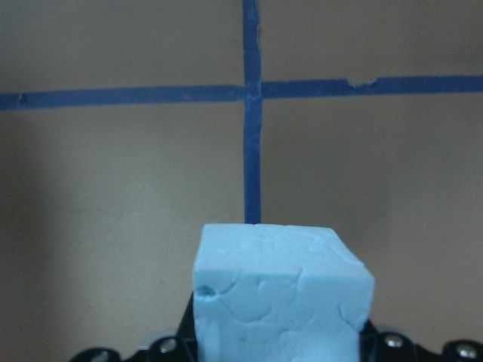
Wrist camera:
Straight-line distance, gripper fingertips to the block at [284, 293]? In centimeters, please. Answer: 5 centimeters.
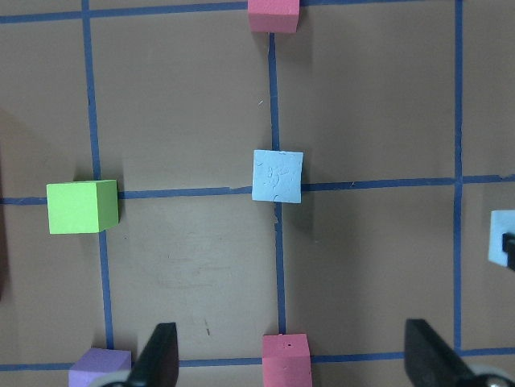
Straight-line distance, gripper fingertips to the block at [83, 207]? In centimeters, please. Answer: 37 centimeters.
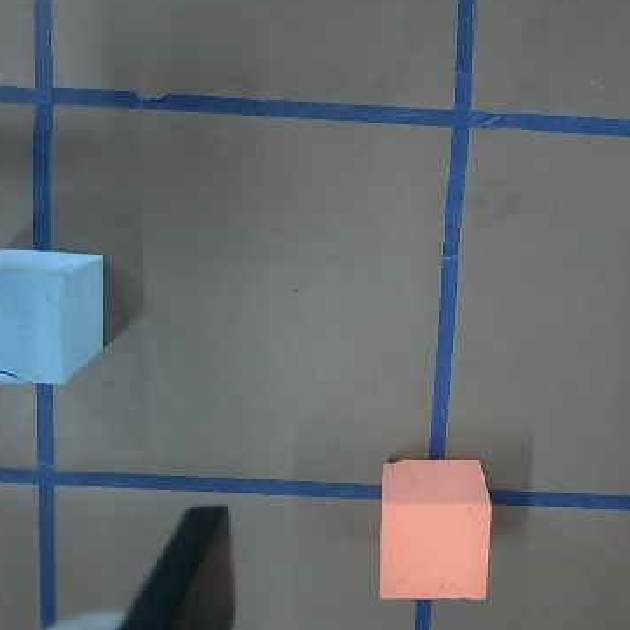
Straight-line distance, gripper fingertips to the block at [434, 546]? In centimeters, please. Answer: 33 centimeters.
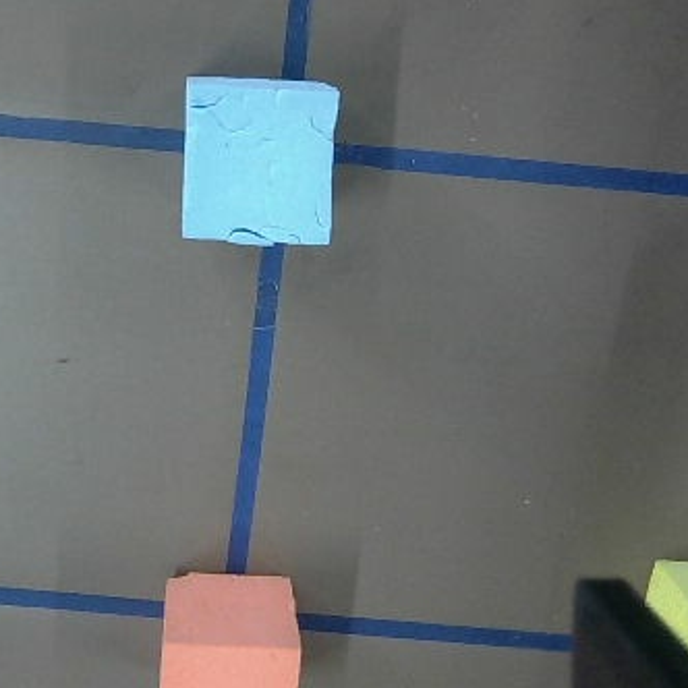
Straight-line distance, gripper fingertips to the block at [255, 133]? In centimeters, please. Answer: 23 centimeters.
